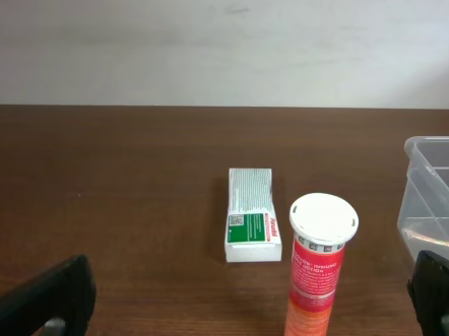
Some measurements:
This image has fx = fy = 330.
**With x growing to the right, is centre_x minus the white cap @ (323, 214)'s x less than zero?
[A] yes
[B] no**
A

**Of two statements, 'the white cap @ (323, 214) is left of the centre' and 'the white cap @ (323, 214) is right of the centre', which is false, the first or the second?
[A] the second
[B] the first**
B

